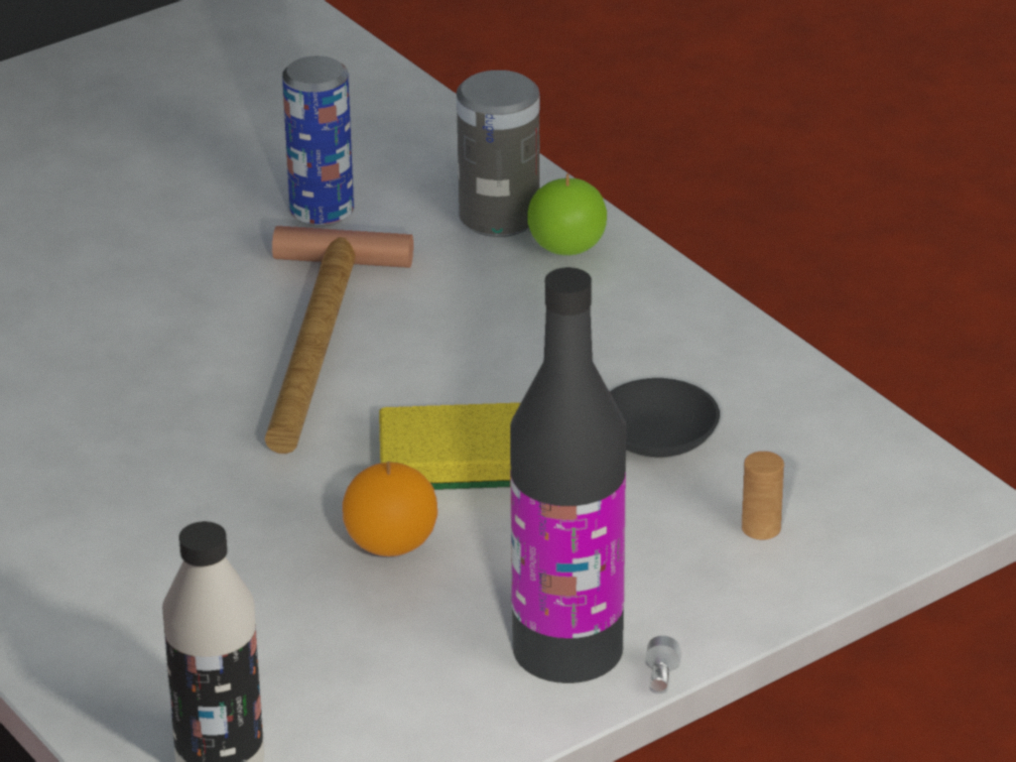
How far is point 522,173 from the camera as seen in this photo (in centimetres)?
268.2

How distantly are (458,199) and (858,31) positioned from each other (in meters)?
1.992

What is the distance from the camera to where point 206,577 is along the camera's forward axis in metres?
2.098

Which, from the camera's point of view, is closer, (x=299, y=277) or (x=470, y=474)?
(x=470, y=474)

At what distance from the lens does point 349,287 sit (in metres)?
2.657

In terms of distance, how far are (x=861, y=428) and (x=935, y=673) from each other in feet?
3.468

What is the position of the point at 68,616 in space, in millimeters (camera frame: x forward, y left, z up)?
(2323, 304, -163)

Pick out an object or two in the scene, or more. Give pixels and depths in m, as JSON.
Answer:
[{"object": "can", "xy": [318, 140], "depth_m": 2.678}, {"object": "hammer", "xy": [322, 311], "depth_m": 2.585}]

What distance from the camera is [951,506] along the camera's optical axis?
7.925 feet

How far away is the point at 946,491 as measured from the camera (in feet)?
7.973

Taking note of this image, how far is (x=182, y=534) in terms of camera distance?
2.098 meters

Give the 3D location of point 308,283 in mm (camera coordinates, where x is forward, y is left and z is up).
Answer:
(2662, 159, 78)

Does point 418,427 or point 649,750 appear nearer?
point 418,427

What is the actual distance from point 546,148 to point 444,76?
232 mm

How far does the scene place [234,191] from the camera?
277.5cm

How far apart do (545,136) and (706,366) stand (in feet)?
6.106

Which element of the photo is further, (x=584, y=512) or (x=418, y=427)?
(x=418, y=427)

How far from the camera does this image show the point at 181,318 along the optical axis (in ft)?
8.603
